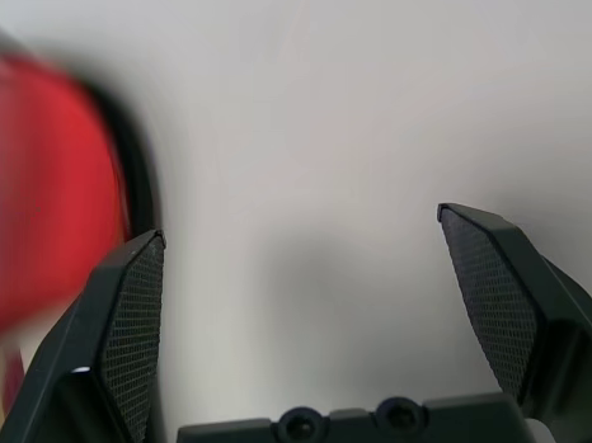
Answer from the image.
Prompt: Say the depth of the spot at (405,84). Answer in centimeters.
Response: The spot at (405,84) sits about 21 centimeters away.

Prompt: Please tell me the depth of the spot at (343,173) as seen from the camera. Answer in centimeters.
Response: Roughly 20 centimeters from the viewpoint.

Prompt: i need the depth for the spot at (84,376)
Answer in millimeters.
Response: The spot at (84,376) sits about 79 millimeters away.

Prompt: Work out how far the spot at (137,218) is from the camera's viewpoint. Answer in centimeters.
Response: Roughly 21 centimeters.

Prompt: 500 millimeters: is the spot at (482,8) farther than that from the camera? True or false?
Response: false

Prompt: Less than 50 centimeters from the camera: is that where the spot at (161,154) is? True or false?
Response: true

